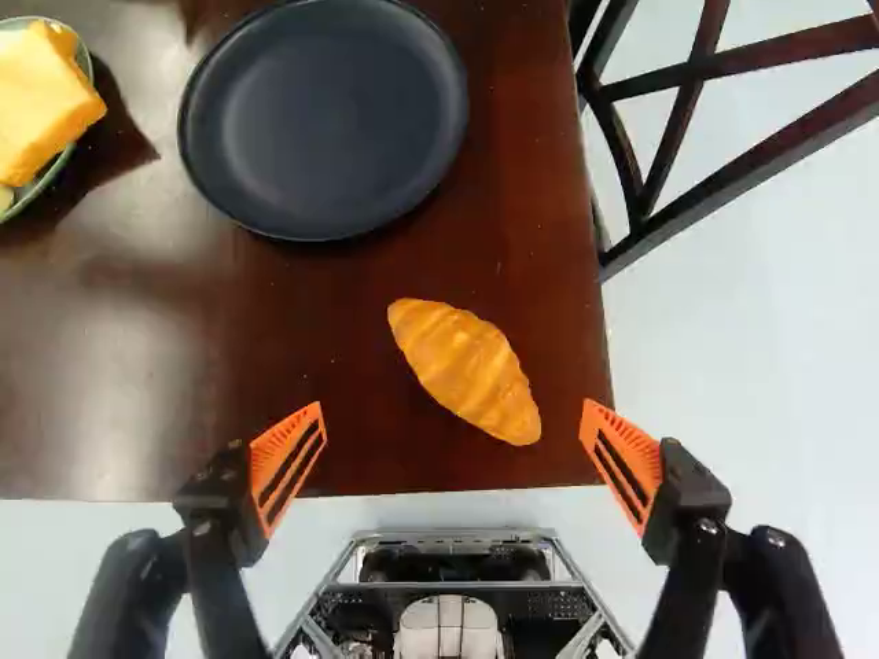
Can you estimate how wide the Croissant at x=462, y=357 actually is? Measure in cm.
Answer:
Approx. 6.4 cm.
How long is the Croissant at x=462, y=357 at its longest point? Measure in cm.
Answer:
Approx. 12.1 cm.
Is the Croissant at x=462, y=357 or is the dark plate at x=324, y=113 the farther one from the camera?
Answer:
The dark plate.
Measure the dark plate at x=324, y=113 to the Croissant at x=462, y=357, straight line. Measure in cm.
Answer:
Approx. 26.3 cm.
